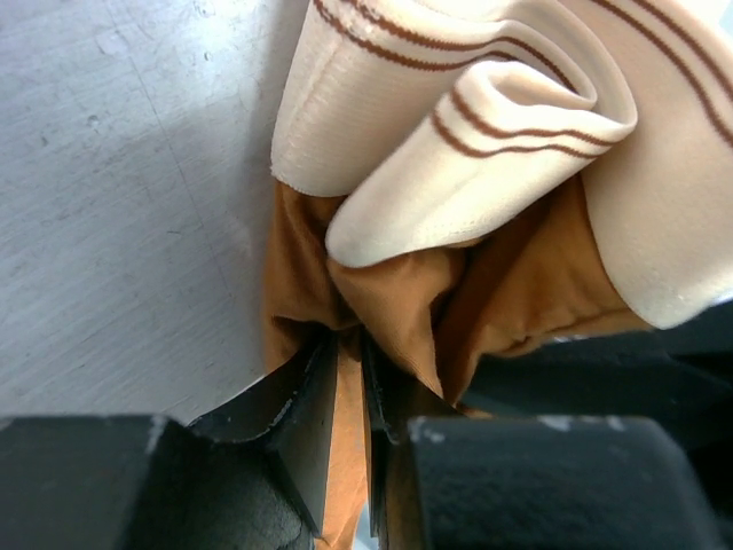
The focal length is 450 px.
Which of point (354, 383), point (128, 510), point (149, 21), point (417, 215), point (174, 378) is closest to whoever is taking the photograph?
point (128, 510)

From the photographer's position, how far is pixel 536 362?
0.399 ft

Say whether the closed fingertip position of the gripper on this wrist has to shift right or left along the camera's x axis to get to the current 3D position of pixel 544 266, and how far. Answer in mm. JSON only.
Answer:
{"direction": "right", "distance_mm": 46}

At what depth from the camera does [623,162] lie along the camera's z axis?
8.3 centimetres

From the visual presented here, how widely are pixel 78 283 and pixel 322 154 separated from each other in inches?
1.90

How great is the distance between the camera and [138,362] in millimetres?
98

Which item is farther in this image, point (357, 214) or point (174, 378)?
point (174, 378)

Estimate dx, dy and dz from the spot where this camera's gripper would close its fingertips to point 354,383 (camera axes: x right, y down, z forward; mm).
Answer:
(2, 16, -5)

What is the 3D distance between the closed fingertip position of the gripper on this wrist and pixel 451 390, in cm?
3.8

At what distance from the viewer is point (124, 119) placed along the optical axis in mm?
67

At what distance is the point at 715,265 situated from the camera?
0.252 feet

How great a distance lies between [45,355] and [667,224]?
0.372 ft

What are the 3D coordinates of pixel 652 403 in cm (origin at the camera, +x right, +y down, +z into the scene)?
(7.8, 3.4, 12.1)

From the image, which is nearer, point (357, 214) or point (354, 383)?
point (357, 214)

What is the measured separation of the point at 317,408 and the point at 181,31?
80 mm

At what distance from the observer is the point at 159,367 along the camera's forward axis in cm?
10.3

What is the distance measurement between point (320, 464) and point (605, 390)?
3.12 inches

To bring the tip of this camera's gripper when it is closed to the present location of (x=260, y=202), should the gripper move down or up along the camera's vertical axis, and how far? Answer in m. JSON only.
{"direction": "up", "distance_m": 0.034}

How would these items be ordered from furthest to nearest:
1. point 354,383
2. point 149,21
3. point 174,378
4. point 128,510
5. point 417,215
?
point 354,383 → point 174,378 → point 417,215 → point 149,21 → point 128,510

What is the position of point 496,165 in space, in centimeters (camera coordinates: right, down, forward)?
(2.3, -2.0, 7.7)

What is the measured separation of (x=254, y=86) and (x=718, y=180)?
0.08 m

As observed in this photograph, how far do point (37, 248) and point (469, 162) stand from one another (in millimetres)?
69

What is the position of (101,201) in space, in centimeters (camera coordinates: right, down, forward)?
(-4.2, -1.3, 7.2)

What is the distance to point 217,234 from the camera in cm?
9.4

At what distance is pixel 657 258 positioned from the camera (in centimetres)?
8.2

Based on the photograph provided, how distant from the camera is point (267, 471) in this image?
5.6 cm

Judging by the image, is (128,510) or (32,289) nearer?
(128,510)
